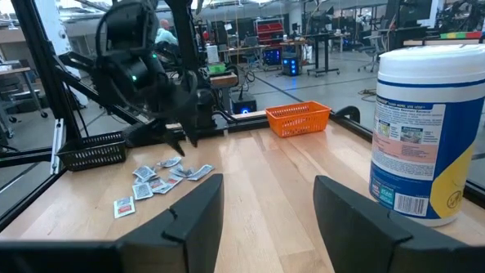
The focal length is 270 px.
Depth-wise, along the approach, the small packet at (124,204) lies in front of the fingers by 29.7 cm.
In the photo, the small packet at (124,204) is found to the left of the gripper.
